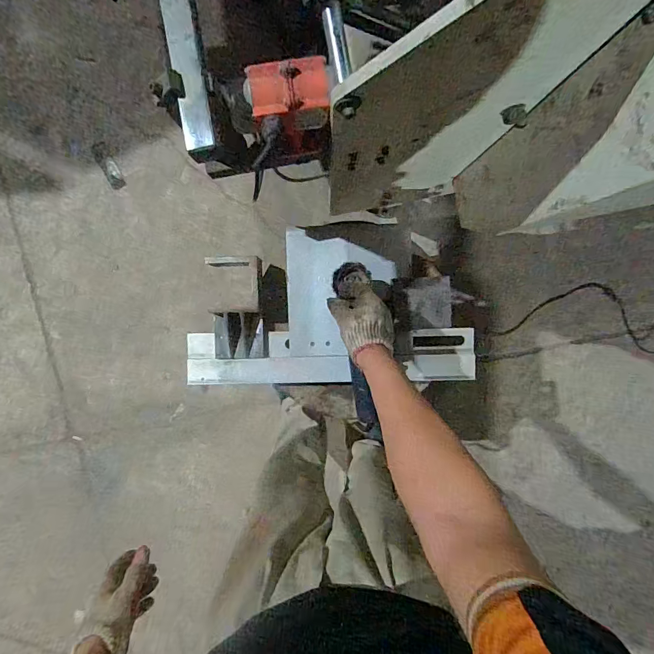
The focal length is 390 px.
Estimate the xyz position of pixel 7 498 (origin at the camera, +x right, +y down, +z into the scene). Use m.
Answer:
(-1.128, 0.607, 1.374)

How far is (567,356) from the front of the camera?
1.23 meters

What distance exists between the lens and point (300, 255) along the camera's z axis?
745 mm

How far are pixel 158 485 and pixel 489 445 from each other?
1.11m

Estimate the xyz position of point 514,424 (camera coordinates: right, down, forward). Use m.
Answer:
(0.606, 0.316, 1.255)

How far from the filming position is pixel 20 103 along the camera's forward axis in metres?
1.20

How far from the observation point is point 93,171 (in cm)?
123.4

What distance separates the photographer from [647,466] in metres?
1.29

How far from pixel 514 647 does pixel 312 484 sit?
0.67m

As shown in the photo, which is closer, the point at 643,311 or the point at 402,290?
the point at 402,290

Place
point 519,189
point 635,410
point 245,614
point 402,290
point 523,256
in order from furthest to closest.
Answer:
point 635,410 → point 523,256 → point 402,290 → point 519,189 → point 245,614

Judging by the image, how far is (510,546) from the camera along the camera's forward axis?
32.0 centimetres

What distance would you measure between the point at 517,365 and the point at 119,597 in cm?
117.3

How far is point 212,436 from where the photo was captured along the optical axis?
1315mm

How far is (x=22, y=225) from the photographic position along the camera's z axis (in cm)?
124.6

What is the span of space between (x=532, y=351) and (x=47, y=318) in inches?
62.07

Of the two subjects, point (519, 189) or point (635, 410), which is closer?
point (519, 189)

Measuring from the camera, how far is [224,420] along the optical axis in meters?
1.30

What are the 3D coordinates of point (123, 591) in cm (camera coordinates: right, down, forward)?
(-27.2, 35.3, 52.0)

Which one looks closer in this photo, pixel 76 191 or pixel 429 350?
pixel 429 350

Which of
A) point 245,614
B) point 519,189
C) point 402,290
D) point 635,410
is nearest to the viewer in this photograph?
point 245,614

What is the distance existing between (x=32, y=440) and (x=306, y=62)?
150.1cm

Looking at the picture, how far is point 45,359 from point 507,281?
1.52 metres
